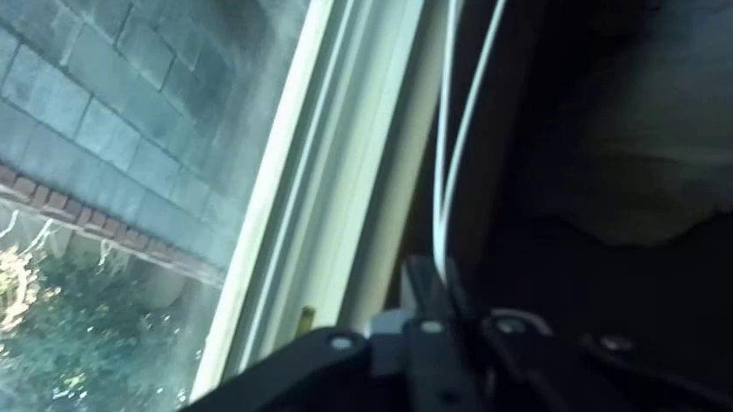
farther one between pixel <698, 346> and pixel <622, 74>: Pixel <698, 346>.
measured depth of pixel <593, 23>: 36 inches.
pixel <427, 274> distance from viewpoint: 6 inches.
